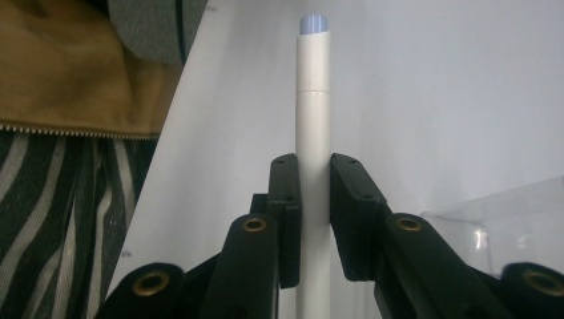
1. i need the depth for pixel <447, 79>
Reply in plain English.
The depth is 26.9 cm.
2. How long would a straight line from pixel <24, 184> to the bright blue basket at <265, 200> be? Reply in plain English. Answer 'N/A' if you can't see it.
N/A
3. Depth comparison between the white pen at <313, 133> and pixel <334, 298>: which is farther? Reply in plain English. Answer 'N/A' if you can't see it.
Pixel <334, 298> sits farther back.
